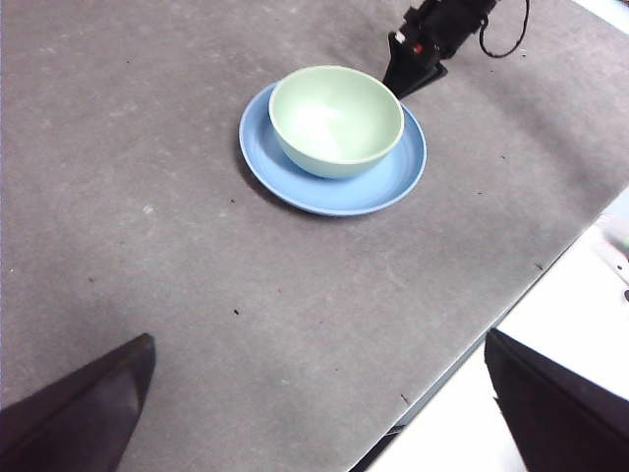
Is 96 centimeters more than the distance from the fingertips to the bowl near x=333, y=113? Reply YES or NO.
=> YES
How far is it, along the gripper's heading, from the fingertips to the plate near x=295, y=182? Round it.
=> About 36 centimeters
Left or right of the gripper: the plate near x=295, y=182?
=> Left
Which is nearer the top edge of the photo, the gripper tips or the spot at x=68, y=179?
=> The spot at x=68, y=179
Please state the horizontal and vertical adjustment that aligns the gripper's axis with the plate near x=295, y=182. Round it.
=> Left 3 centimeters, down 4 centimeters
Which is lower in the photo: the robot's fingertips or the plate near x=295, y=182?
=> The robot's fingertips
